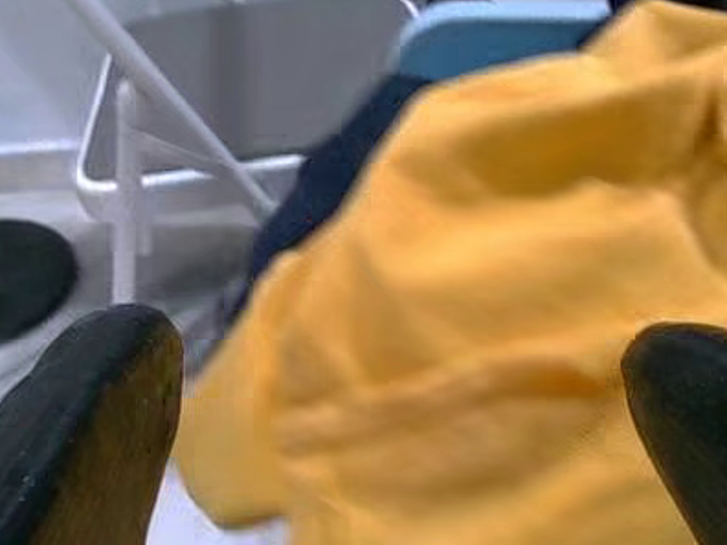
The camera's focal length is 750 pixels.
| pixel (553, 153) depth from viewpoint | 7.6 inches |
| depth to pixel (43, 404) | 2.8 inches |
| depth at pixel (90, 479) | 2.7 inches |
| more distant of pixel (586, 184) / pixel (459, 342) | pixel (586, 184) |
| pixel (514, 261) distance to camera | 6.6 inches |
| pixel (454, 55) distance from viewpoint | 14.8 inches |
